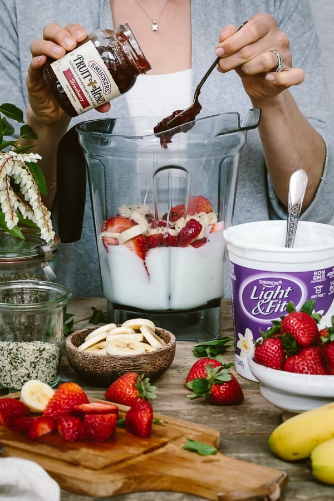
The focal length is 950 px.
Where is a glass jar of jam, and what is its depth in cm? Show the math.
Position in the image: (96, 70)
Opposite edges: (55, 96), (138, 44)
Span in pixels = sqrt((138 - 55)**2 + (96 - 44)**2) = 98 px
Physical span ~ 9.3 cm
Distance = focal length * physical span / span in pixels = 950 * 9.3 / 98 = 90.2 cm
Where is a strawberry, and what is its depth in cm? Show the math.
Position in the image: (217, 387)
Opposite edges: (187, 383), (242, 391)
Span in pixels = sqrt((242 - 187)**2 + (391 - 383)**2) = 56 px
Physical span ~ 4.9 cm
Distance = focal length * physical span / span in pixels = 950 * 4.9 / 56 = 83.1 cm
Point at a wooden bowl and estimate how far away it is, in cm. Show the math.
Position in the image: (118, 363)
Opposite edges: (68, 362), (173, 358)
Span in pixels = sqrt((173 - 68)**2 + (362 - 358)**2) = 105 px
Physical span ~ 9.4 cm
Distance = focal length * physical span / span in pixels = 950 * 9.4 / 105 = 85.0 cm
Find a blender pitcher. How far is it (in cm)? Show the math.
Position in the image: (164, 216)
Opposite edges: (156, 117), (179, 339)
Span in pixels = sqrt((179 - 156)**2 + (339 - 117)**2) = 223 px
Physical span ~ 22.6 cm
Distance = focal length * physical span / span in pixels = 950 * 22.6 / 223 = 96.3 cm
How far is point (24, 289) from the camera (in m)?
0.900
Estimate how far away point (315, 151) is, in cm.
114.8
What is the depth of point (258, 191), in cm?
126.5
